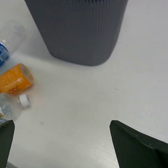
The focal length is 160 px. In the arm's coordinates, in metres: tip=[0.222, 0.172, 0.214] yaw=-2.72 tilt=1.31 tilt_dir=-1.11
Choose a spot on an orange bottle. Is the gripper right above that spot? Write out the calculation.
Orange bottle: pixel (13, 79)
Spot straight below the gripper: (81, 155)
Error right in the picture ≈ -0.149 m
Error up in the picture ≈ 0.172 m
Picture right, in the arm's axes = (cos(yaw), sin(yaw)) = (cos(-2.72), sin(-2.72)) = (-0.912, -0.409)
Picture up, in the arm's axes = (-sin(yaw), cos(yaw)) = (0.409, -0.912)
Move = error right × picture right + error up × picture up = -0.149 × (-0.912, -0.409) + 0.172 × (0.409, -0.912) = (0.206, -0.096) m
Target = tip + move = (0.222, 0.172) + (0.206, -0.096) = (0.428, 0.076) m
Distance to move = √(0.206² + (-0.096)²) = 0.227 m
Lined up (within 0.02 m)? 0.227 ≥ 0.02, so no
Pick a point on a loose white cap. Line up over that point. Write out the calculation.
Loose white cap: pixel (25, 100)
Spot straight below the gripper: (81, 155)
Error right in the picture ≈ -0.122 m
Error up in the picture ≈ 0.125 m
Picture right, in the arm's axes = (cos(yaw), sin(yaw)) = (cos(-2.72), sin(-2.72)) = (-0.912, -0.409)
Picture up, in the arm's axes = (-sin(yaw), cos(yaw)) = (0.409, -0.912)
Move = error right × picture right + error up × picture up = -0.122 × (-0.912, -0.409) + 0.125 × (0.409, -0.912) = (0.162, -0.064) m
Target = tip + move = (0.222, 0.172) + (0.162, -0.064) = (0.384, 0.108) m
Distance to move = √(0.162² + (-0.064)²) = 0.174 m
Lined up already (within 0.02 m)? 0.174 ≥ 0.02, so no
